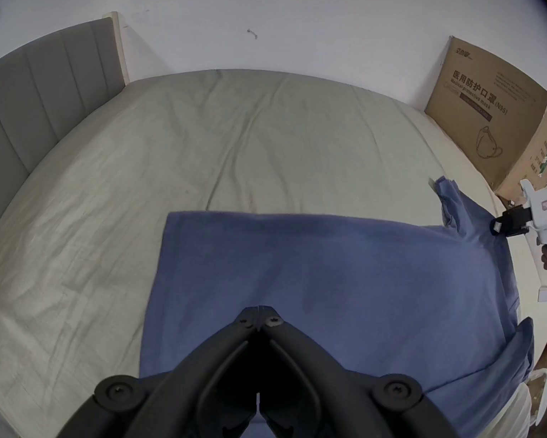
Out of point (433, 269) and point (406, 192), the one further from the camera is point (406, 192).
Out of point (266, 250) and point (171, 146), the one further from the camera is point (171, 146).
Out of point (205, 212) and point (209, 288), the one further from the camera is point (205, 212).
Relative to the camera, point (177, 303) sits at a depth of 16.9 cm.
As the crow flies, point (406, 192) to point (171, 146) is 42.7 cm.
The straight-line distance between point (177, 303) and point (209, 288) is 3.5 cm.
